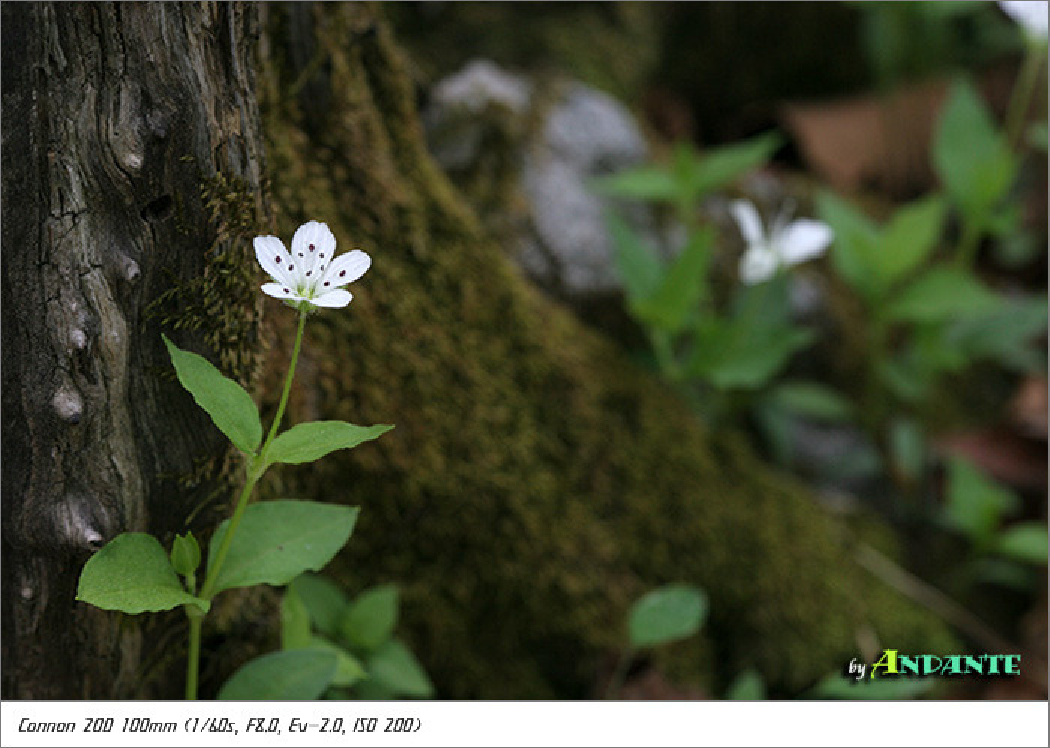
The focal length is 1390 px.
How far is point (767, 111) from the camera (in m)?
0.472
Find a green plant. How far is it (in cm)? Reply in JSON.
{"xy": [252, 523], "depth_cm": 22.9}
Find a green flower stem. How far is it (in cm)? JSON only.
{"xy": [236, 522], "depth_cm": 21.7}
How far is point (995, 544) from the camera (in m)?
0.341
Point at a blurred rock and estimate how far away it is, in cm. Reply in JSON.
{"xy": [540, 171], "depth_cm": 36.0}
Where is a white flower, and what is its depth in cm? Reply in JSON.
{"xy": [309, 267], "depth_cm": 21.0}
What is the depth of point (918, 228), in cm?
33.6
